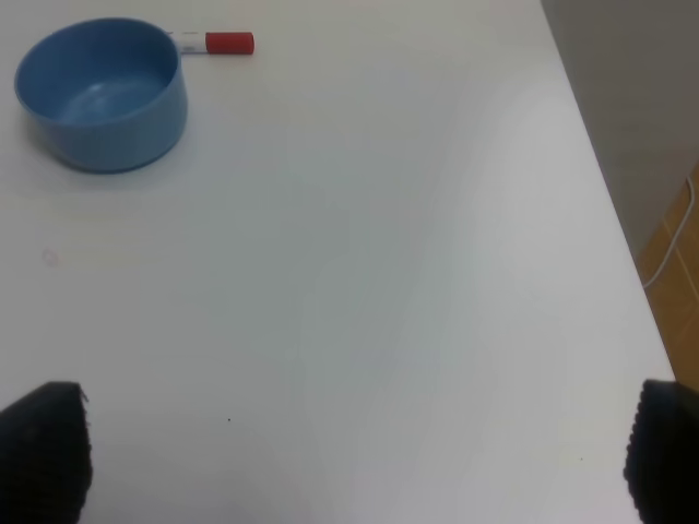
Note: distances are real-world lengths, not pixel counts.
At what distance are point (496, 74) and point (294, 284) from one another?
26.8 cm

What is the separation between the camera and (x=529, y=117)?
0.54 metres

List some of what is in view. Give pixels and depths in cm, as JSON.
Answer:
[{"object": "red-capped marker", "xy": [217, 43], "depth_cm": 56.4}]

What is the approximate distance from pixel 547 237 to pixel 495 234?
3.6 centimetres

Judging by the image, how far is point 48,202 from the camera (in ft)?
1.56

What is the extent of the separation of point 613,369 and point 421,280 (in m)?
0.13

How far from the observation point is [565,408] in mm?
391

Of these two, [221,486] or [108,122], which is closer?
[221,486]

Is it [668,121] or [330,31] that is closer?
[330,31]

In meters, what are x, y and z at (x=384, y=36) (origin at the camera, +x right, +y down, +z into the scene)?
(0.029, -0.201, 0.594)

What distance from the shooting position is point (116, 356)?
1.334 feet

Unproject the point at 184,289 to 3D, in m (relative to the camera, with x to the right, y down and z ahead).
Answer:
(-0.110, 0.018, 0.436)

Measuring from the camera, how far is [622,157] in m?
1.08

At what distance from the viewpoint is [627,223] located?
126.3cm

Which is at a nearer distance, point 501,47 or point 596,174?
point 596,174

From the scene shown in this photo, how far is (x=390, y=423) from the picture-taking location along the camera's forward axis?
0.38 m

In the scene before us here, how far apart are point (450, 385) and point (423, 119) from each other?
0.23 m

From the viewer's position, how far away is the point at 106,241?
457mm
